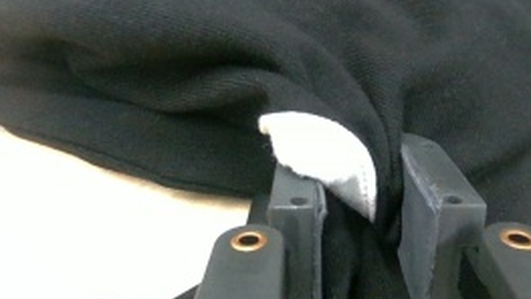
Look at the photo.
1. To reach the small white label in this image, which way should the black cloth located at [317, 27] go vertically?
down
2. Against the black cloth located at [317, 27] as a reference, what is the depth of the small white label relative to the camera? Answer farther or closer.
closer
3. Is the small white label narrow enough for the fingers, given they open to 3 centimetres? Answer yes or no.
yes
